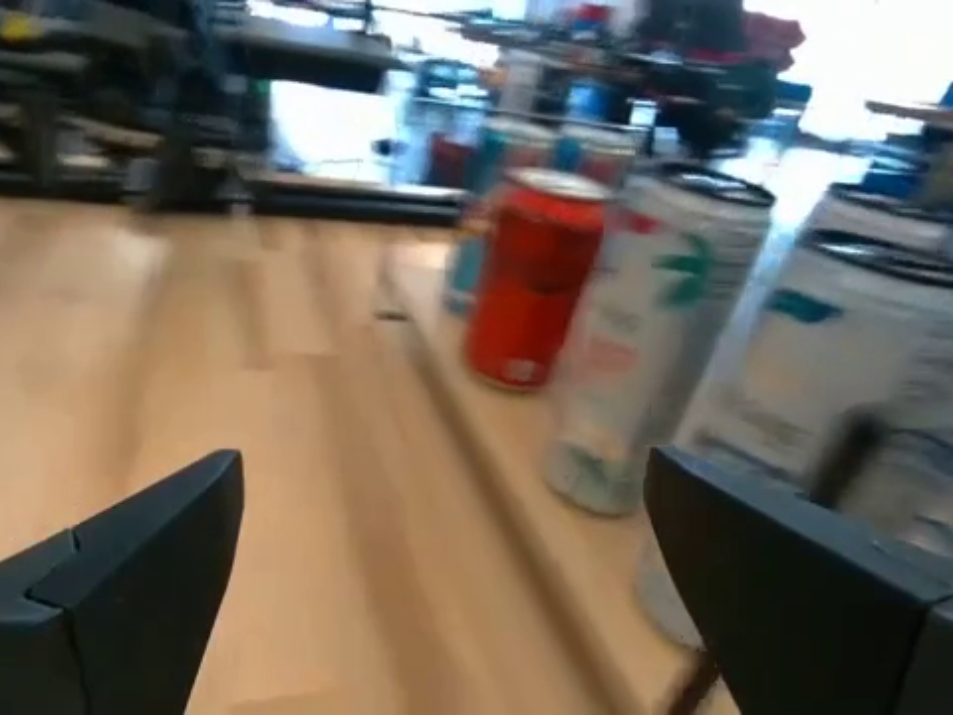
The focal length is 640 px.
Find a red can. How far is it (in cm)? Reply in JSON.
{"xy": [548, 219], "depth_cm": 33.7}
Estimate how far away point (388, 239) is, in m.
0.73
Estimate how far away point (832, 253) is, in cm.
18.9
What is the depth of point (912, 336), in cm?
18.0
